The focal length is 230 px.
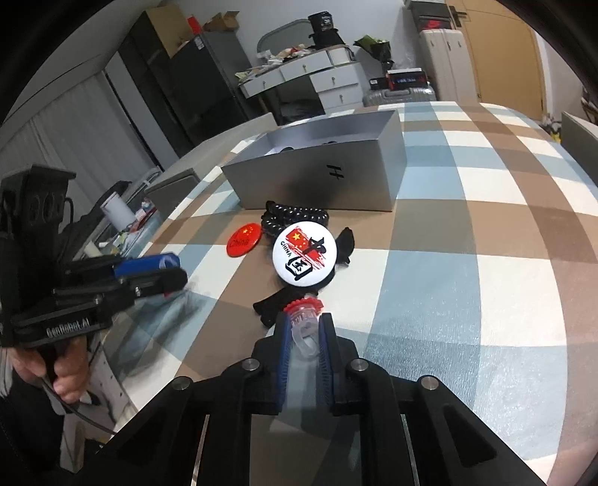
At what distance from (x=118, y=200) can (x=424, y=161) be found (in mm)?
1369

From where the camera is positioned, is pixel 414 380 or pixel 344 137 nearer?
pixel 414 380

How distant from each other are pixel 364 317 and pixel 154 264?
0.533 ft

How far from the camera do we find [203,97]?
163.1 centimetres

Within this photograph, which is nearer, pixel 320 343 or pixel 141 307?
pixel 320 343

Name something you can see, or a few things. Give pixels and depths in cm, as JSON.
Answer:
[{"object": "white badge", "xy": [305, 256], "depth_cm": 14.5}]

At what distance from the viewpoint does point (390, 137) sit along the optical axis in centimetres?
16.1

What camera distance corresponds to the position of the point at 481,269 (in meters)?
0.114

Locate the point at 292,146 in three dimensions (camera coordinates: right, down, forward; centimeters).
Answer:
(-1.8, -15.2, 28.3)

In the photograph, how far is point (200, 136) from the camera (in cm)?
207.7

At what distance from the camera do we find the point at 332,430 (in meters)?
0.089

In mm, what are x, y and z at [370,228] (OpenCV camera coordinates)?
(51, -24, 176)

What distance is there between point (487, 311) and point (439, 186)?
12.9cm

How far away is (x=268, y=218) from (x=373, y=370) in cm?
13.6

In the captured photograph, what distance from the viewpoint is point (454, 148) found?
0.217m

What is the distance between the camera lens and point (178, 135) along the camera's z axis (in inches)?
85.26

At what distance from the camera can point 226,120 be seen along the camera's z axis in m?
1.796

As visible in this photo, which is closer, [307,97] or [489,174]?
[489,174]
